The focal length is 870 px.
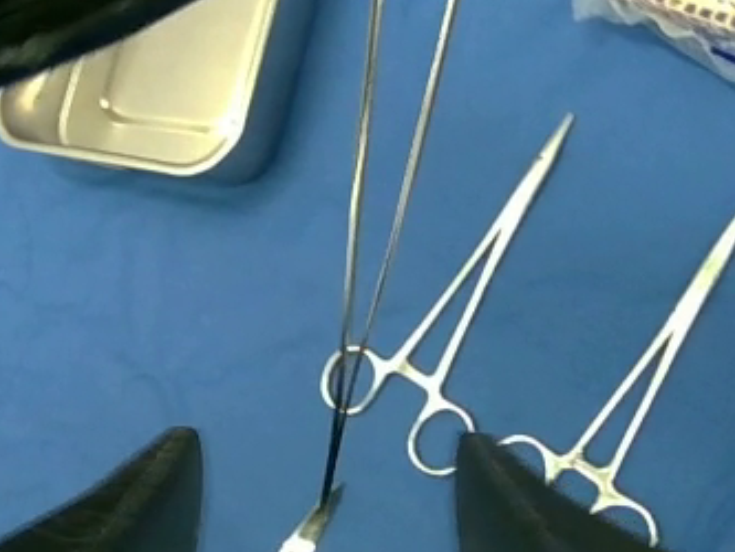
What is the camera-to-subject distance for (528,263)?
1.201ft

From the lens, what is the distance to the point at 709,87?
13.84 inches

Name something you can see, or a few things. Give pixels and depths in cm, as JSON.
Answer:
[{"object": "tweezers", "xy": [367, 131], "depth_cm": 40.3}, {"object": "tray", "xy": [146, 109], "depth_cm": 46.5}]

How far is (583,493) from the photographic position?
33.8 centimetres

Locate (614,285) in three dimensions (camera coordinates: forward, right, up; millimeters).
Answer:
(350, 98, -4)

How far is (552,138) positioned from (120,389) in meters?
0.242

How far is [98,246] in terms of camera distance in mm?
458

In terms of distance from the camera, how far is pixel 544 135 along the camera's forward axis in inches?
14.75

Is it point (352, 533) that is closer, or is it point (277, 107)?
point (352, 533)

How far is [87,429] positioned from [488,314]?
21.6 cm

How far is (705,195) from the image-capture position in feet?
1.128

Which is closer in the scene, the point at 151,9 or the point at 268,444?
the point at 151,9

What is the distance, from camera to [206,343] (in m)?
0.420

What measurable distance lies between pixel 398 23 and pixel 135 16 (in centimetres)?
34.0

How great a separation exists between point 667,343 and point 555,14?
15.0cm

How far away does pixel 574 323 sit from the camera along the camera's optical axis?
13.92 inches

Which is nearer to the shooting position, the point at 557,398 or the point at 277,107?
the point at 557,398

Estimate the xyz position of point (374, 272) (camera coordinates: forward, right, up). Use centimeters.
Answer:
(39.3, 0.3, 0.1)
